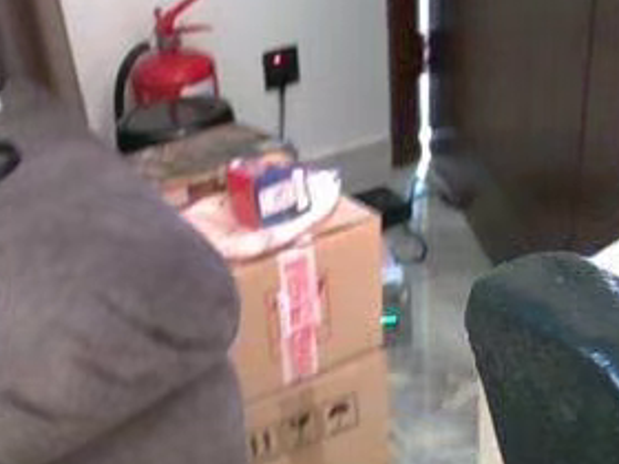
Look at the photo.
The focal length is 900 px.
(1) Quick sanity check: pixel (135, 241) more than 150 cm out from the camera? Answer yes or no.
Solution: no
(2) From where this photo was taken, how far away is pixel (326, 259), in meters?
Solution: Roughly 1.00 m from the viewpoint.
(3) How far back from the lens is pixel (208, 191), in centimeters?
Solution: The camera is 106 cm from pixel (208, 191).
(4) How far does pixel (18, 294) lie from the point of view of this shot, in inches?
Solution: Maybe 26 in.
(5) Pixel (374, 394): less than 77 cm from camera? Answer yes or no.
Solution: no
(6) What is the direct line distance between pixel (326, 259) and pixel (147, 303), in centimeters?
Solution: The distance is about 36 cm.
